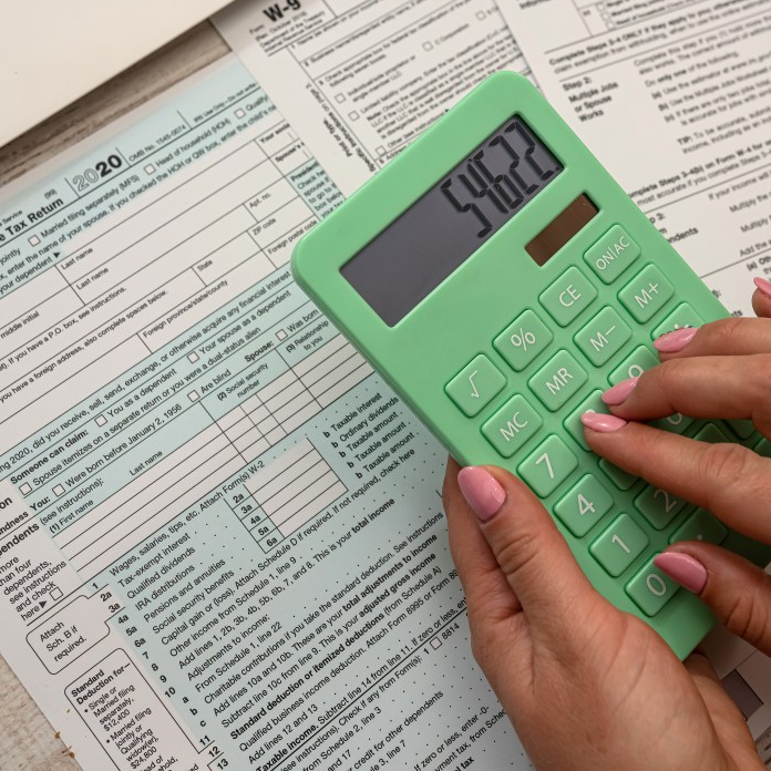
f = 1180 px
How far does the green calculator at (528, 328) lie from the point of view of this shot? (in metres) about 0.318m
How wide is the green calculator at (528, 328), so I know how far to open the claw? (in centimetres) about 8.3cm
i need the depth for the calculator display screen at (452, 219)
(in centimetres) about 31.6cm
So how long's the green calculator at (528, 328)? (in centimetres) about 15.4cm
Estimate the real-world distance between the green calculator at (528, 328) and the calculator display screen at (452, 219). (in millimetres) about 35mm
